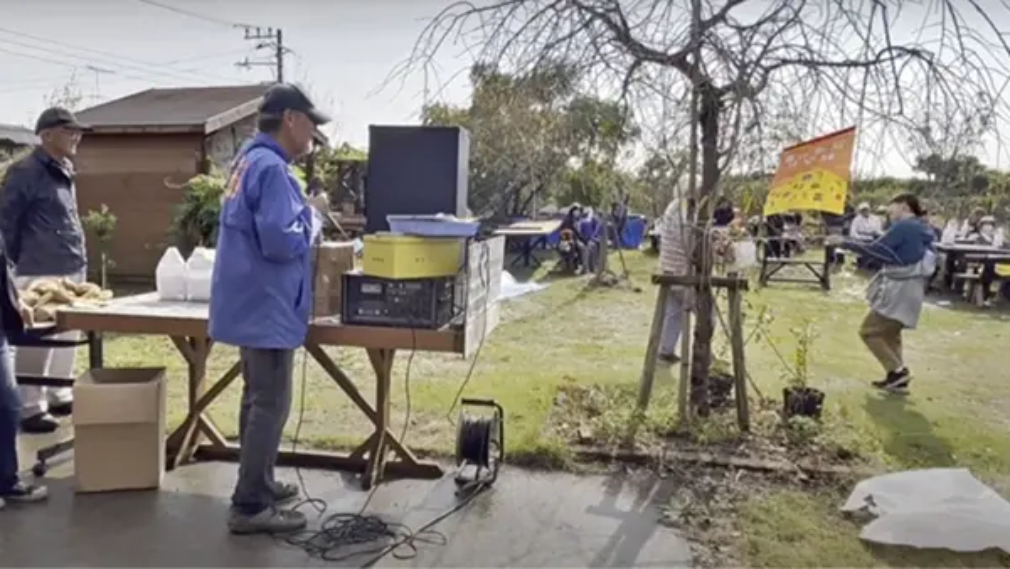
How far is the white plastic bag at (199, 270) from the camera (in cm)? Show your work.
Edge pixels: (202, 247), (195, 300)
Physical span: about 23.2 cm
Span in pixels = sqrt((202 - 195)^2 + (300 - 247)^2) = 53 px
Focal length: about 760 px
Distance from the camera = focal length * physical span / span in pixels = 760 * 23.2 / 53 = 332.7 cm
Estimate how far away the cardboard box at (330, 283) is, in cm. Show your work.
Edge pixels: (335, 241), (333, 316)
Physical span: about 28.1 cm
Span in pixels = sqrt((335 - 333)^2 + (316 - 241)^2) = 75 px
Distance from the camera = focal length * physical span / span in pixels = 760 * 28.1 / 75 = 284.7 cm
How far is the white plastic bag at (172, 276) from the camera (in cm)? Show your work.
Edge pixels: (171, 246), (170, 300)
Physical span: about 23.3 cm
Span in pixels = sqrt((171 - 170)^2 + (300 - 246)^2) = 54 px
Distance from the camera = focal length * physical span / span in pixels = 760 * 23.3 / 54 = 327.9 cm
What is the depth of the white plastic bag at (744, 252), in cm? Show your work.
Edge pixels: (744, 239), (744, 269)
Physical span: about 16.9 cm
Span in pixels = 269 - 239 = 30 px
Distance from the camera = focal length * physical span / span in pixels = 760 * 16.9 / 30 = 428.1 cm
